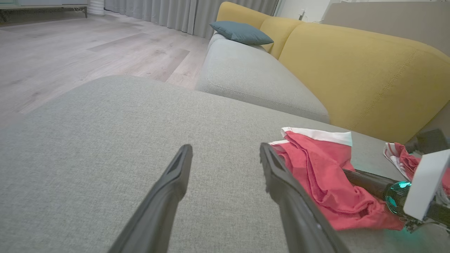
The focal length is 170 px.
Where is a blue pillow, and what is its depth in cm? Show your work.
Location: (241, 32)
Edge pixels: (210, 23), (273, 41)
Apparent span = √((273 − 210)² + (41 − 23)²) = 66 px
Actual span ≈ 64.6 cm
Distance = focal length × actual span ÷ apparent span = 170 × 64.6 ÷ 66 = 166.4 cm
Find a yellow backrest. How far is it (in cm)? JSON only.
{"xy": [375, 75], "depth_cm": 58.9}
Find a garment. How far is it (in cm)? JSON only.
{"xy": [314, 150], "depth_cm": 25.0}
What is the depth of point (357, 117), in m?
0.645
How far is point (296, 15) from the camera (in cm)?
214.0
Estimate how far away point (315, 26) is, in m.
1.139
